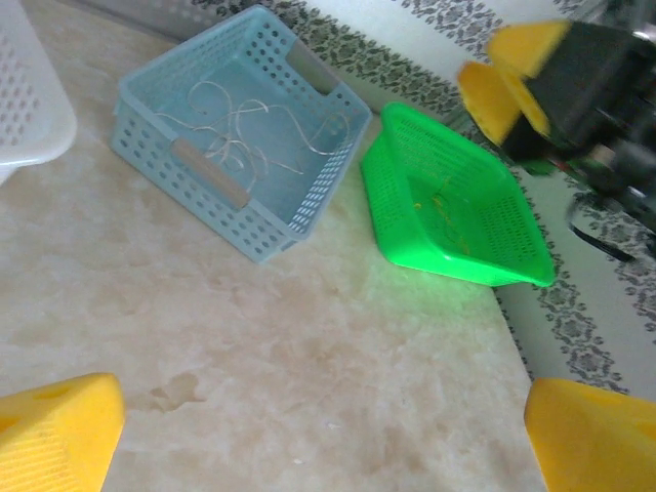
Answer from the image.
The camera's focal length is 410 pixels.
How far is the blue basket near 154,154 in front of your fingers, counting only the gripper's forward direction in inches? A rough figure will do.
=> 12 inches
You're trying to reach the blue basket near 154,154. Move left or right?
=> left
